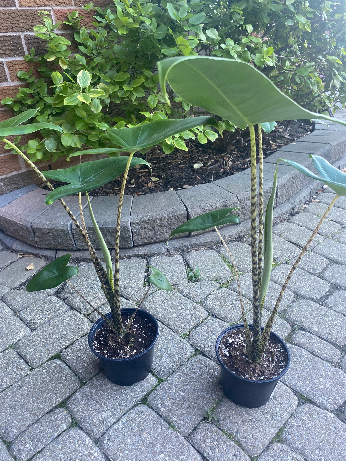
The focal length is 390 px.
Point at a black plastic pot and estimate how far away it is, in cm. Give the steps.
Location: (245, 386)
Edges: (241, 324), (252, 407)
Apparent size = √((252 − 241)² + (407 − 324)²) = 84 px
True size ≈ 18.2 cm
Depth = focal length × true size / apparent size = 390 × 18.2 / 84 = 84.5 cm
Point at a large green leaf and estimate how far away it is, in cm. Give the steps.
Location: (148, 133)
Edges: (71, 154), (213, 118)
Apparent size = √((213 − 71)² + (154 − 118)²) = 146 px
True size ≈ 27.4 cm
Depth = focal length × true size / apparent size = 390 × 27.4 / 146 = 73.2 cm
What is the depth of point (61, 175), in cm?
74.4
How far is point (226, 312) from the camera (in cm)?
113.1
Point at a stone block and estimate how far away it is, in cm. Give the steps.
Location: (99, 401)
Edges: (74, 417), (156, 379)
Apparent size = √((156 − 74)² + (417 − 379)²) = 90 px
True size ≈ 20.8 cm
Depth = focal length × true size / apparent size = 390 × 20.8 / 90 = 90.1 cm
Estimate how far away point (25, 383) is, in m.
0.948
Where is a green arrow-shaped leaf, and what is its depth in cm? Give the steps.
Location: (88, 175)
Edges: (46, 195), (143, 159)
Apparent size = √((143 − 46)² + (195 − 159)²) = 103 px
True size ≈ 19.7 cm
Depth = focal length × true size / apparent size = 390 × 19.7 / 103 = 74.6 cm
